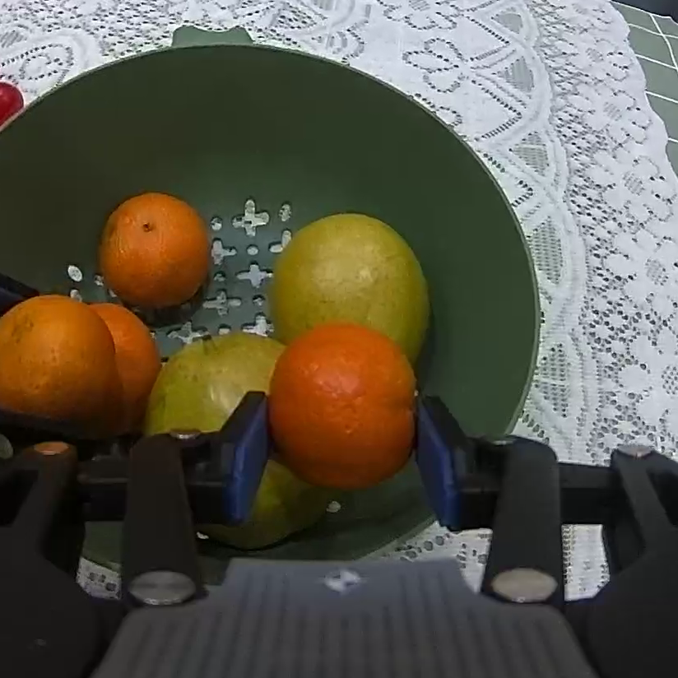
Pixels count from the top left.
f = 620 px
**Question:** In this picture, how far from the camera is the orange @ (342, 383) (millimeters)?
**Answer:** It's 132 mm away.

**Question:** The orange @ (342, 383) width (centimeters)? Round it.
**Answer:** About 3 cm.

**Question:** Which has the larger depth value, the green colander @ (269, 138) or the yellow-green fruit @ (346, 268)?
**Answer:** I'd go with the green colander.

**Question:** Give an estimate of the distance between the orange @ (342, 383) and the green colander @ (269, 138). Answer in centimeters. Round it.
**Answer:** Approximately 16 cm.

